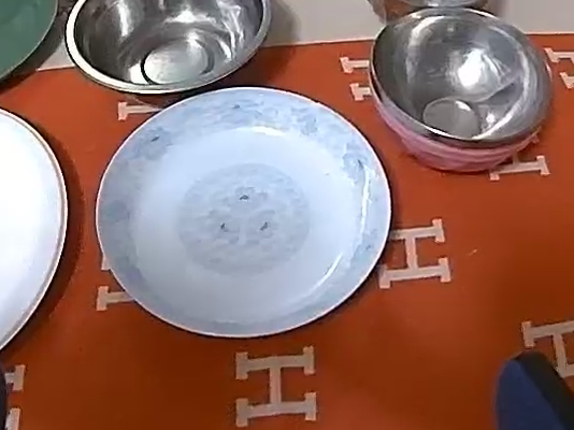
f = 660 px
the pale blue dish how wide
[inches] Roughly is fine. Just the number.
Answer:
7
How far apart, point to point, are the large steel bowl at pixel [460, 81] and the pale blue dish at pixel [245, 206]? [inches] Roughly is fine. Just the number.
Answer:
7
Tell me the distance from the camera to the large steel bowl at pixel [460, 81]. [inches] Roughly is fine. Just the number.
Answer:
17
